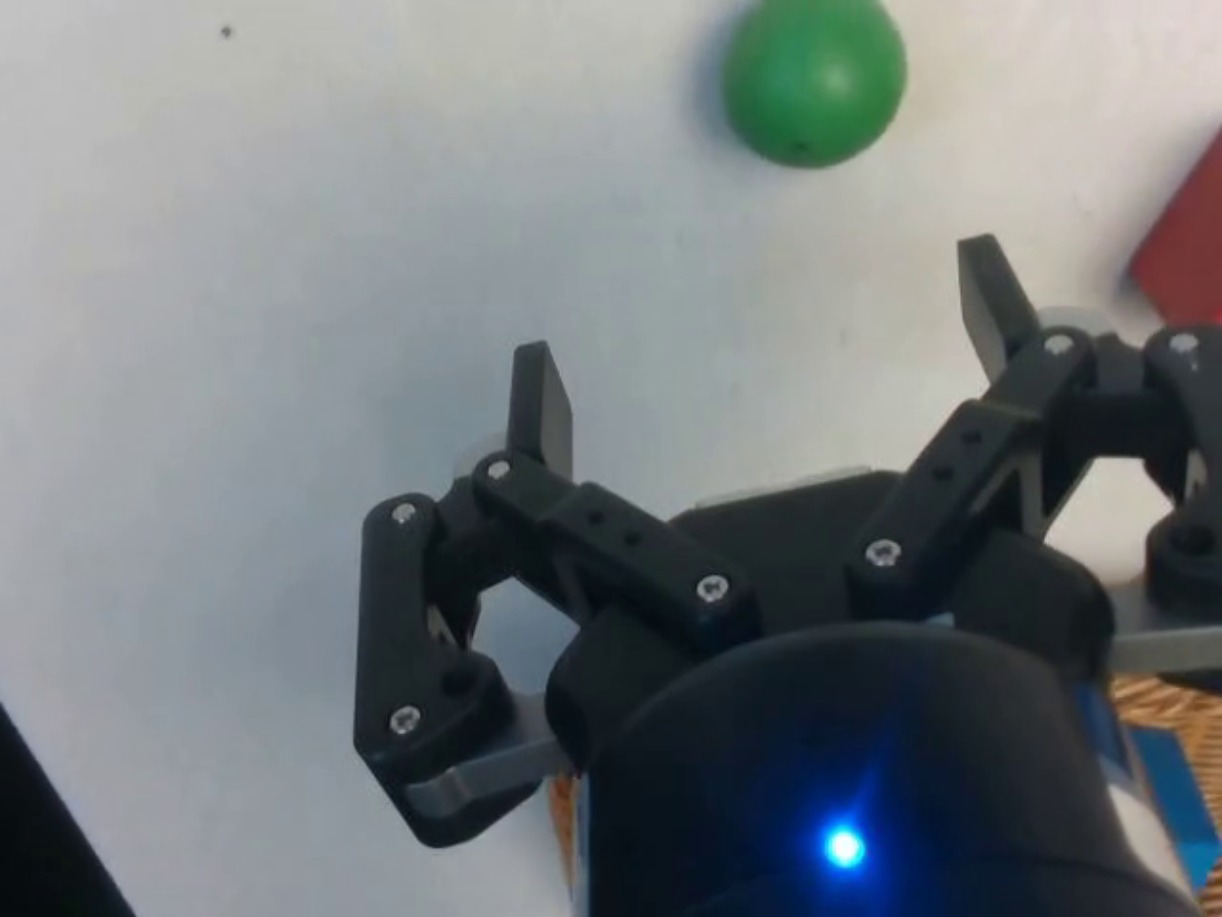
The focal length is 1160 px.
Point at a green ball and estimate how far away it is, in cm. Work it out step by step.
Position in the image: (816, 71)
Opposite edges: (722, 84), (904, 84)
Apparent span = 904 - 722 = 182 px
True span: about 4.2 cm
Depth = focal length * true span / apparent span = 1160 * 4.2 / 182 = 26.8 cm
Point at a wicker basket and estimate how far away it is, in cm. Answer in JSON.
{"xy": [1148, 702], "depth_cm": 42.0}
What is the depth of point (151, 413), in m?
0.38
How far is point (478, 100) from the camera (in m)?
0.31
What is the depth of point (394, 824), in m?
0.50
